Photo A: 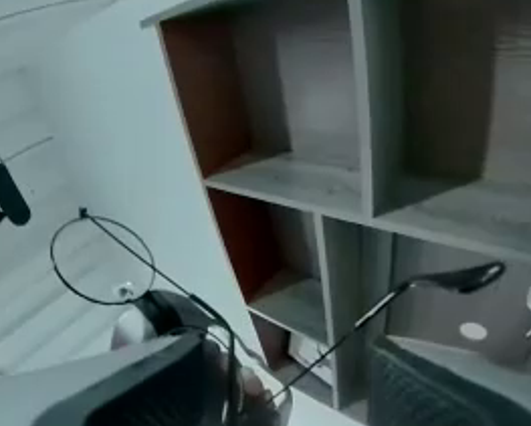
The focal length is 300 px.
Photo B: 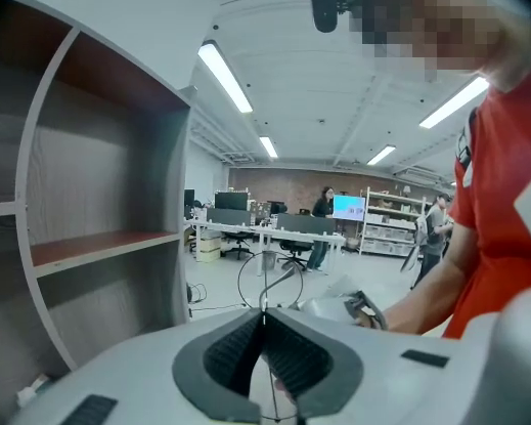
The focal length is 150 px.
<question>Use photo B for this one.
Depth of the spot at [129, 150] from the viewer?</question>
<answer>about 0.9 feet</answer>
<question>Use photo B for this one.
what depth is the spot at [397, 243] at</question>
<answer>about 12.1 feet</answer>
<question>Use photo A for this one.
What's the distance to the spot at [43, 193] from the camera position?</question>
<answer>about 5.4 feet</answer>
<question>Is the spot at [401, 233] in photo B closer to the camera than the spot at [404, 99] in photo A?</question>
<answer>no</answer>
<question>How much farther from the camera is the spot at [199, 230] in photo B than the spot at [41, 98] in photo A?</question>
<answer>4.4 feet</answer>
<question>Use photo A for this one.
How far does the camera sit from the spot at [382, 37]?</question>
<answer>about 0.8 feet</answer>
